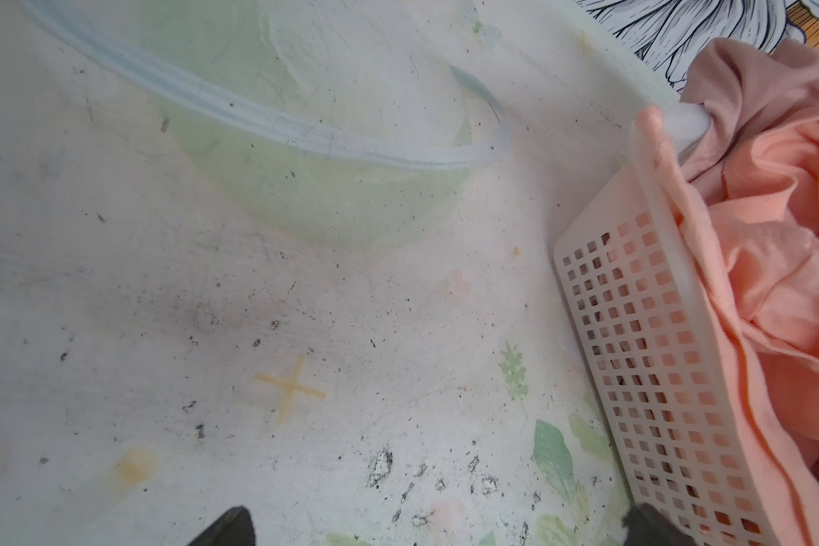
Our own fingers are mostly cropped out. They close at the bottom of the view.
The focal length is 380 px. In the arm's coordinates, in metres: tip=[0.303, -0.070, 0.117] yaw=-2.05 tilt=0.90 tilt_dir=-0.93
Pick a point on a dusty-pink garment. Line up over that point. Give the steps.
Dusty-pink garment: at (760, 78)
Spot straight below the gripper: (330, 492)
Error right in the picture: about 0.217 m
Error up in the picture: about 0.226 m
Picture right, in the arm's axes = (cos(yaw), sin(yaw)) = (cos(-2.05), sin(-2.05)) = (-0.461, -0.887)
Picture up, in the arm's axes = (-sin(yaw), cos(yaw)) = (0.887, -0.461)
Move = error right * picture right + error up * picture up = 0.217 * (-0.461, -0.887) + 0.226 * (0.887, -0.461) = (0.100, -0.297) m
New position = tip + move = (0.303, -0.070) + (0.100, -0.297) = (0.403, -0.367) m
Length of the move = sqrt(0.100^2 + (-0.297)^2) = 0.313 m
Lined up to begin with (within 0.02 m)? 0.313 >= 0.02, so no
